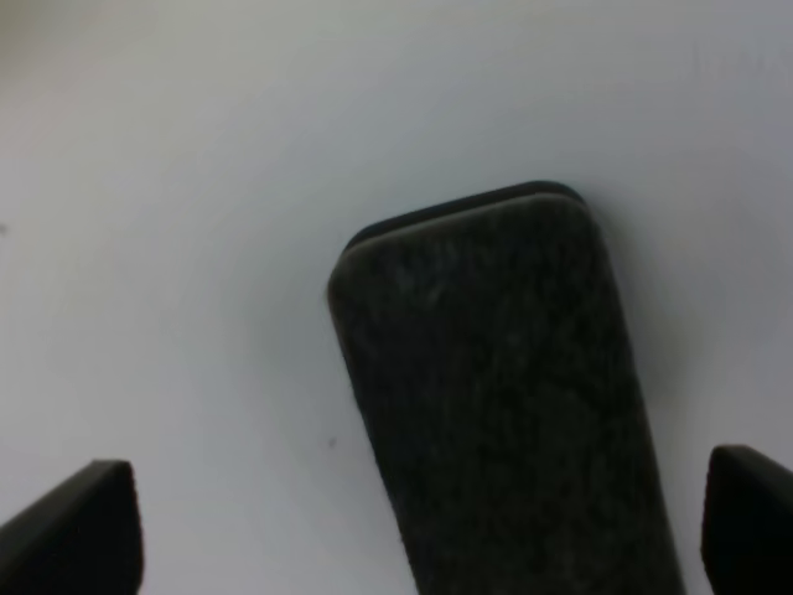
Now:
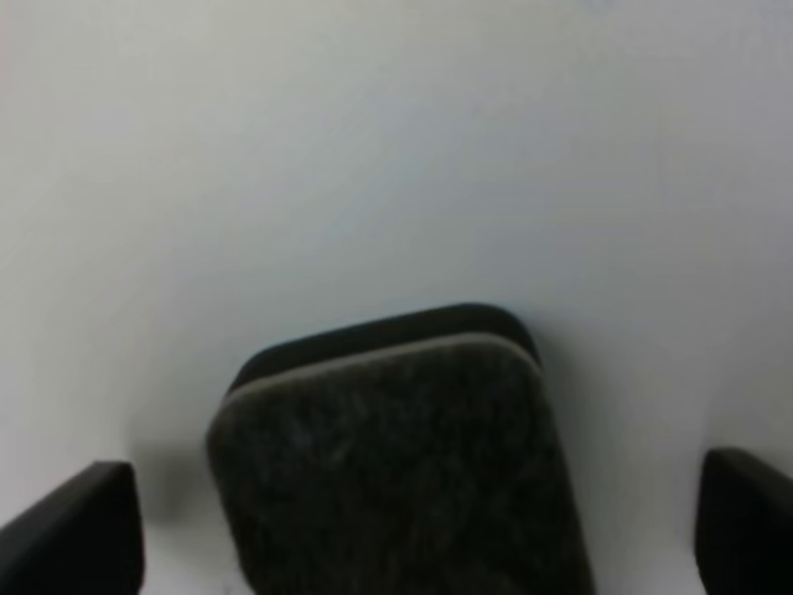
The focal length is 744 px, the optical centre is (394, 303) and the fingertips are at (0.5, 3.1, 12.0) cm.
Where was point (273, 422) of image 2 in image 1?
[381, 270]
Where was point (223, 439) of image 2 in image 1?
[342, 286]
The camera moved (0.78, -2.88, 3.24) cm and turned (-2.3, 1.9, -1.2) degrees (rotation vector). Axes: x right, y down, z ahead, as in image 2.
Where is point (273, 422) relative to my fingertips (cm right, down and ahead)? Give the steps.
In image 1: (381, 270)
Lens distortion: small
With the camera's turn undone = (381, 270) rotated by (2.3, -1.9, 1.2) degrees = (357, 239)
Shift in y = 239 − 422 = -183 px
Pixels from centre = 239 − 303 = -64 px
Depth = (focal length × move down − pixels from centre × move ahead) ÷ shift = (744 × (-2.88) − (-64) × 3.24) ÷ (-183) = (-2142.72 − (-207.36)) ÷ (-183) = -1935.36 ÷ (-183) = 10.6 cm
Right of the camera = (x − centre x) × depth ÷ focal length = (273 − 394) × 10.6 ÷ 744 = -1.7 cm
Down from the camera = (y − centre y) × depth ÷ focal length = (422 − 303) × 10.6 ÷ 744 = 1.7 cm
Offset = (right, down, depth) − fingertips = (-1.7, 1.7, 10.6) − (0.5, 3.1, 12.0) = (-2.2, -1.4, -1.4) cm
Is that point where the fingertips would close? no
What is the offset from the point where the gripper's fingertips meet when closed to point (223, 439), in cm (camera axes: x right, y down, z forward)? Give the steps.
In image 1: (342, 286)
Lens distortion: small
With the camera's turn undone = (342, 286) rotated by (2.3, -1.9, 1.2) degrees = (318, 255)
Shift in y = 255 − 439 = -184 px
Pixels from centre = 255 − 303 = -48 px
Depth = (focal length × move down − pixels from centre × move ahead) ÷ shift = (744 × (-2.88) − (-48) × 3.24) ÷ (-184) = (-2142.72 − (-155.52)) ÷ (-184) = -1987.2 ÷ (-184) = 10.8 cm
Right of the camera = (x − centre x) × depth ÷ focal length = (223 − 394) × 10.8 ÷ 744 = -2.5 cm
Down from the camera = (y − centre y) × depth ÷ focal length = (439 − 303) × 10.8 ÷ 744 = 2.0 cm
Offset = (right, down, depth) − fingertips = (-2.5, 2.0, 10.8) − (0.5, 3.1, 12.0) = (-3.0, -1.1, -1.2) cm
Is that point where the fingertips would close? maybe
